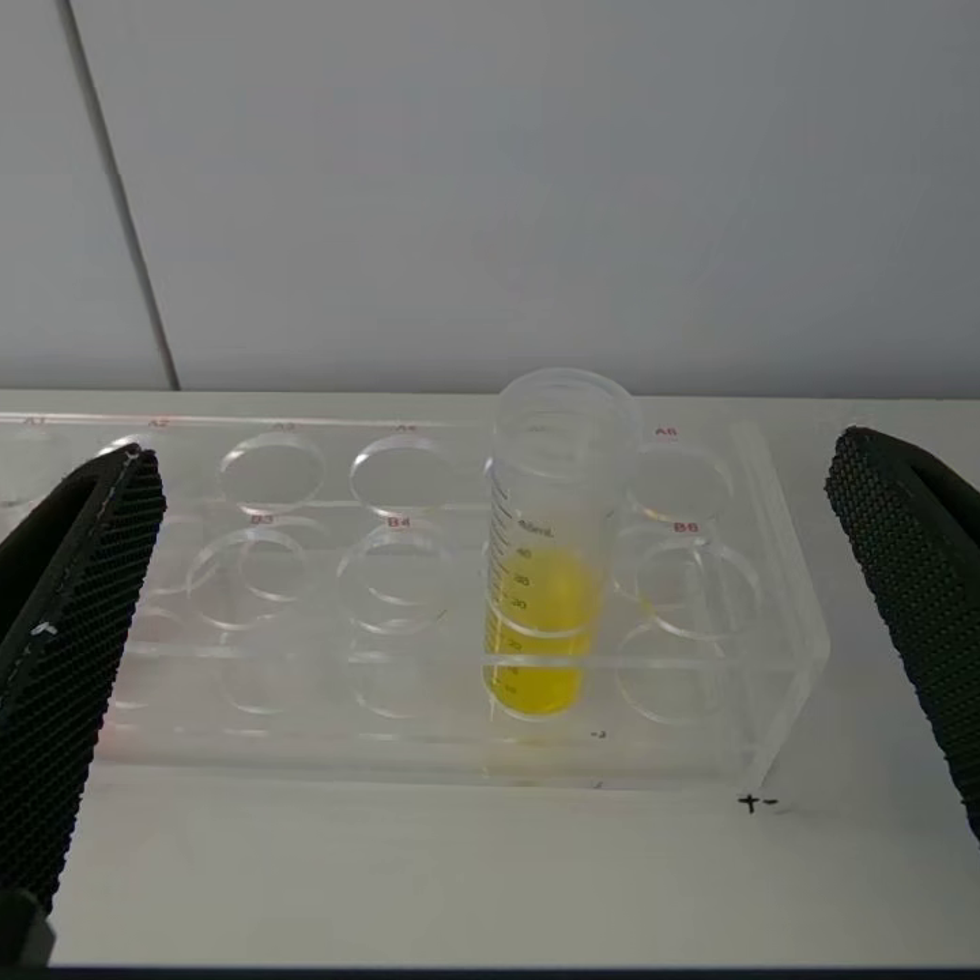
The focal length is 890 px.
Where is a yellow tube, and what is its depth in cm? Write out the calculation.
Location: (543, 614)
Opposite edges: (489, 533), (610, 553)
Apparent size = sqrt((610 - 489)^2 + (553 - 533)^2) = 123 px
Actual size: about 2.6 cm
Distance from the camera = focal length * actual size / apparent size = 890 * 2.6 / 123 = 18.8 cm
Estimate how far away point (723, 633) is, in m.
0.25
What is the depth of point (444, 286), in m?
0.35
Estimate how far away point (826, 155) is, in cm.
30.8
